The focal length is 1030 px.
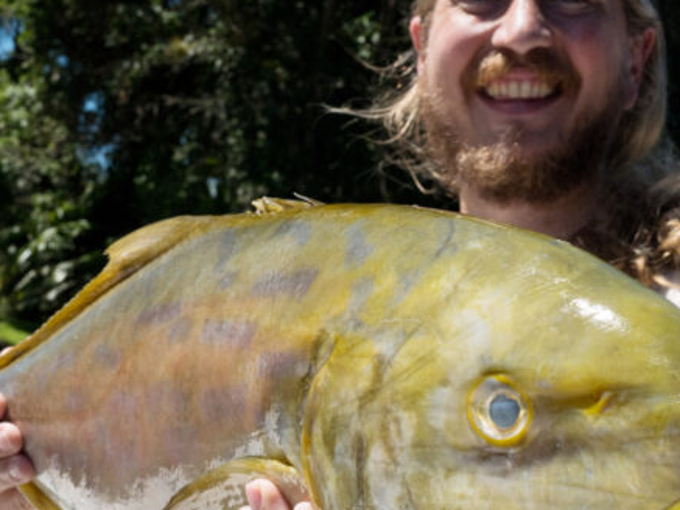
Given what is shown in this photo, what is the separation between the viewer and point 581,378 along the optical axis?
1.00 m

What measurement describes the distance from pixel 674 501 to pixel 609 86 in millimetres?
1300

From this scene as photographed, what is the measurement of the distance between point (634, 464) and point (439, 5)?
1.47 metres

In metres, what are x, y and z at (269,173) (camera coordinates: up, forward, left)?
(1.07, 13.63, 0.92)

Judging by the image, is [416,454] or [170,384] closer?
[416,454]

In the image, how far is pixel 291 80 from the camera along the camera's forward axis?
13653 mm

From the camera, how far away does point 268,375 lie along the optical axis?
1.24m

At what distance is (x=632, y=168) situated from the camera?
7.20ft

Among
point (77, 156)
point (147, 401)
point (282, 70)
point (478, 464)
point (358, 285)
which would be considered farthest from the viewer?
point (77, 156)

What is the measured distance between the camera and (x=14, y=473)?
5.74 feet

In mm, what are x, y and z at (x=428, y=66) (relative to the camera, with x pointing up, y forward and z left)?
(412, 2254, -194)

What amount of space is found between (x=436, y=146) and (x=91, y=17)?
1527 centimetres

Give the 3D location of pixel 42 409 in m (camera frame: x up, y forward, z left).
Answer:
(-0.26, 1.70, 0.49)

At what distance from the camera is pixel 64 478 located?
65.5 inches

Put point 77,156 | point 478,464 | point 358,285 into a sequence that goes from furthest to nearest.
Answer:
point 77,156 > point 358,285 > point 478,464

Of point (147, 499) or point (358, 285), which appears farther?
point (147, 499)

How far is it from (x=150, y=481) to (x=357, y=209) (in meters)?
0.49

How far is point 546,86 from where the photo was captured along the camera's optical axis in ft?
6.65

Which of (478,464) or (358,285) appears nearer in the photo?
(478,464)

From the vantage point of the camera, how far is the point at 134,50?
55.1 feet

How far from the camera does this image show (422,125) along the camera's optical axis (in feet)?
8.92

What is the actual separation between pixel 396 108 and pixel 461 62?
79cm

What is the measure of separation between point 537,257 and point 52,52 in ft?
56.9
